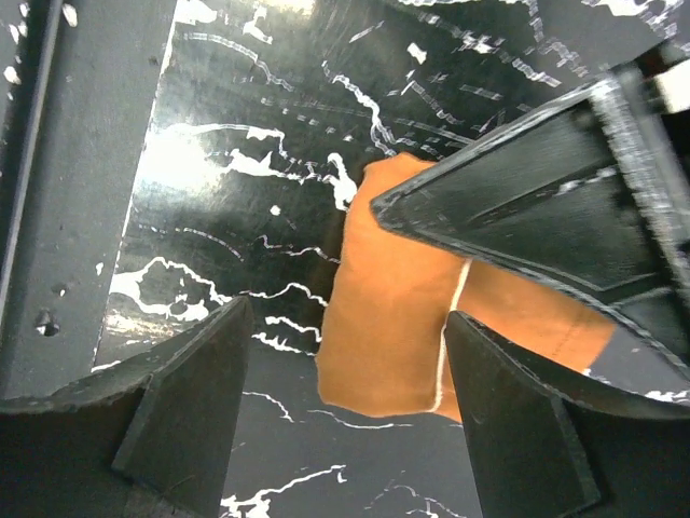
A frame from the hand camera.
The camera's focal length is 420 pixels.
Pixel x=463, y=496 is at a depth of 9.2 inches.
From the viewpoint of this photo, pixel x=455, y=28 is 6.8 inches away.
Between pixel x=102, y=410 and pixel x=368, y=149, the more distant from the lens is pixel x=368, y=149.
Looking through the camera, pixel x=203, y=64 is about 6.1 inches away.
Looking at pixel x=658, y=256 and pixel x=597, y=365, the camera sits closer to pixel x=658, y=256.
The actual distance between pixel x=455, y=28 and pixel x=102, y=410 is close to 7.2 inches.
